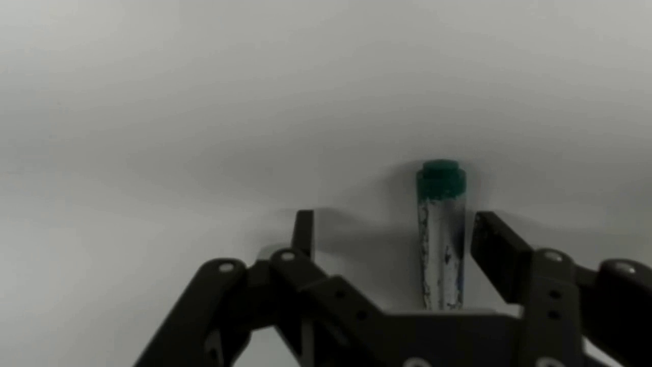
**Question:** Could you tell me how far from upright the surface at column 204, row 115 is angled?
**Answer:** 90 degrees

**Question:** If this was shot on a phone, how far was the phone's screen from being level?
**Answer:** 17 degrees

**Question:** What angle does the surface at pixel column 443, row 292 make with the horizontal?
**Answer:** 7 degrees

